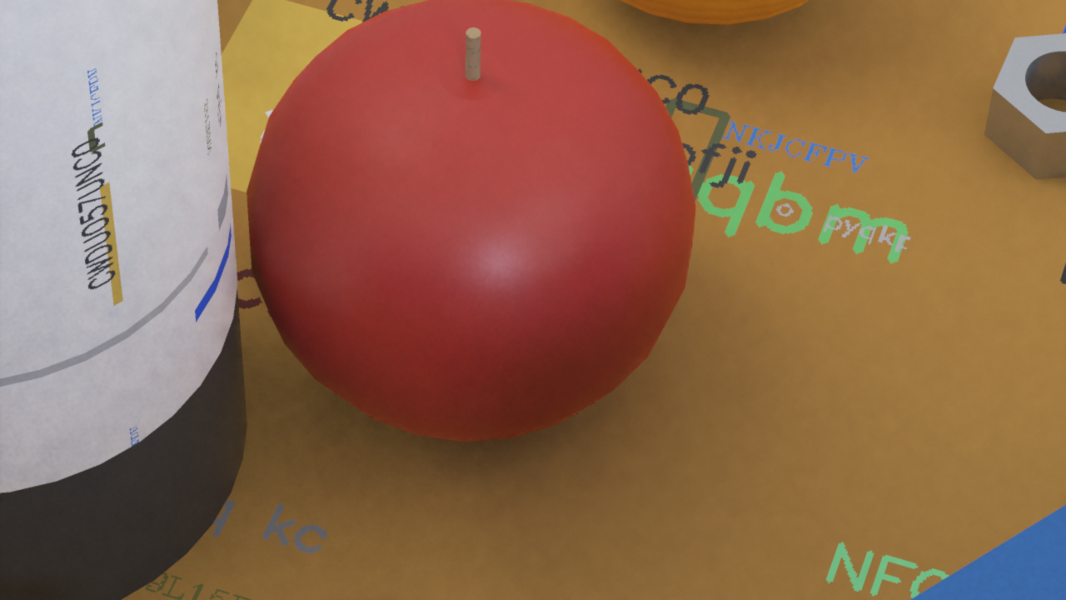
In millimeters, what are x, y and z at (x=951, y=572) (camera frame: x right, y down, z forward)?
(74, 48, 576)

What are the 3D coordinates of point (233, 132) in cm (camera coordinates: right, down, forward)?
(-5.9, -3.3, 63.9)

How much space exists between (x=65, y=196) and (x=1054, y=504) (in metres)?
0.199

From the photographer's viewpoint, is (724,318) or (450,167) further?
(724,318)

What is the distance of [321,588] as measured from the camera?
1.874ft

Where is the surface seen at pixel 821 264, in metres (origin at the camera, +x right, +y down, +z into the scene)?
(0.055, -0.007, 0.621)

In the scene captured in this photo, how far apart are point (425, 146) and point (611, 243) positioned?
0.035m

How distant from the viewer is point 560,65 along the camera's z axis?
21.85 inches

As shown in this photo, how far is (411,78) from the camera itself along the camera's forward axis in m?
0.551

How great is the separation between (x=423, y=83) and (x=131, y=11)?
0.088 meters

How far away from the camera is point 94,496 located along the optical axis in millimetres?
543

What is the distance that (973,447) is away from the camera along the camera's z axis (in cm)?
59.4

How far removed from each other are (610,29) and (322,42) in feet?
0.190

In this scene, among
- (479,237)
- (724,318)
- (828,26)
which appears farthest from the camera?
(828,26)

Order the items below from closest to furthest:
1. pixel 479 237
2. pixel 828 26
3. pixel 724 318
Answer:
pixel 479 237 < pixel 724 318 < pixel 828 26

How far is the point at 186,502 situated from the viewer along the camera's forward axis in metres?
0.565

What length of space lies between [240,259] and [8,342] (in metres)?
0.117

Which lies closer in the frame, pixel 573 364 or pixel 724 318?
pixel 573 364

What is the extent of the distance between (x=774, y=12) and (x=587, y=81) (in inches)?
3.80

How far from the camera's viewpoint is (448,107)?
54.6 cm

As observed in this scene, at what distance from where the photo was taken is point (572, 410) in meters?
0.568

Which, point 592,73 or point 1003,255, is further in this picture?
point 1003,255

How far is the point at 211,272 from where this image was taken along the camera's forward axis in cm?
53.5
